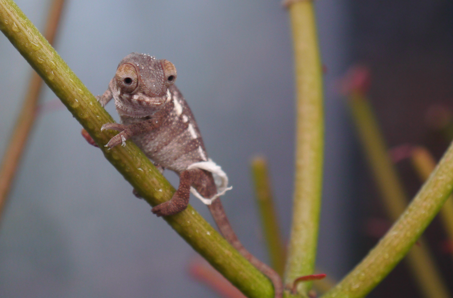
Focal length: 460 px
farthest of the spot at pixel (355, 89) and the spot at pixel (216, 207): the spot at pixel (355, 89)
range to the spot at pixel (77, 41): 8.8cm
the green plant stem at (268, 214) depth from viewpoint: 8.5cm
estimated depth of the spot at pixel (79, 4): 8.1cm
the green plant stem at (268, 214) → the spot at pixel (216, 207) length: 1.5cm
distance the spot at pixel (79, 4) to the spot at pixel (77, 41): 0.9cm
